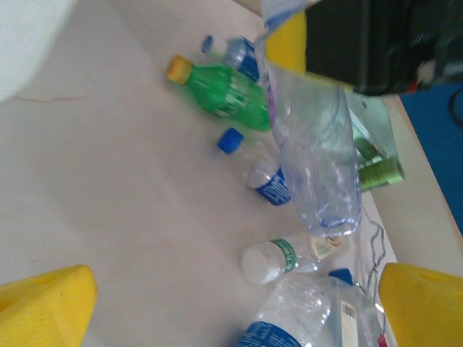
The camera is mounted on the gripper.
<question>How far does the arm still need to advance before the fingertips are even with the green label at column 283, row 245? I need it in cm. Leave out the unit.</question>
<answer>18.2</answer>
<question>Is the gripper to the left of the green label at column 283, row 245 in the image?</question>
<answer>yes</answer>
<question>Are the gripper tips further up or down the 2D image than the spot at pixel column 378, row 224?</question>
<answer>down</answer>
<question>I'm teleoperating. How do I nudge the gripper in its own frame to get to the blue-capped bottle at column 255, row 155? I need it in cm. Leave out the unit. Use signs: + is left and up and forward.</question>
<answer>[-2.4, -5.7, 24.6]</answer>
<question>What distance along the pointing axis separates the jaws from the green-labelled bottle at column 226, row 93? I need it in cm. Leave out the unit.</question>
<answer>28.0</answer>
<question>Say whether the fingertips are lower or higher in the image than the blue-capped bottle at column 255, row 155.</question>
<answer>lower</answer>
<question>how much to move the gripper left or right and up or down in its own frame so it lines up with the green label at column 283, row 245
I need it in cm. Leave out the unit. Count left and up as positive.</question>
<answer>[-5.5, -13.8]</answer>
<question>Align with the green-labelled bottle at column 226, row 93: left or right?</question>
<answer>left</answer>
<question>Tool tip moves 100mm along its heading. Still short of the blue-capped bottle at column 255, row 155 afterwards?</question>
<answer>yes</answer>
